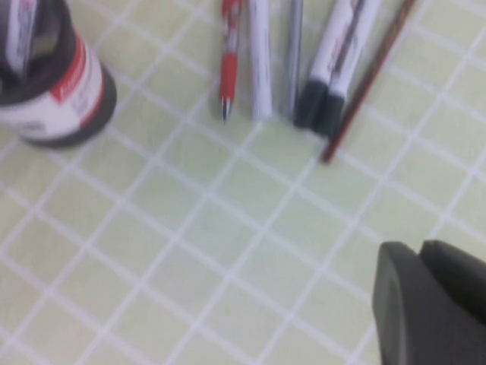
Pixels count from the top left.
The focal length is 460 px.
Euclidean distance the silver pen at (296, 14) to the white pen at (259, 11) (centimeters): 3
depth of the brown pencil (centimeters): 36
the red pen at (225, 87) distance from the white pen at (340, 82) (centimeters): 8
